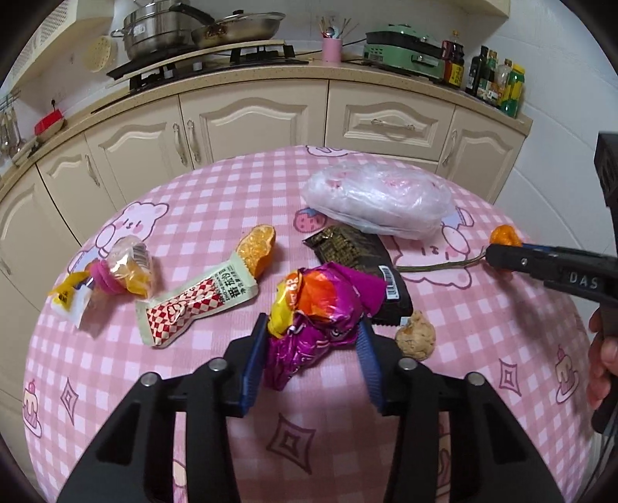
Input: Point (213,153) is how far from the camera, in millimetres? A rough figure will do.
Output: 610 millimetres
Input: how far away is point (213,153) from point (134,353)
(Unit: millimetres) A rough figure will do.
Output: 647 millimetres
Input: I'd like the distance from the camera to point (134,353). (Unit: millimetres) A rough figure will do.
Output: 109 millimetres
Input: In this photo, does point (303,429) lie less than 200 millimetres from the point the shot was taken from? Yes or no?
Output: yes
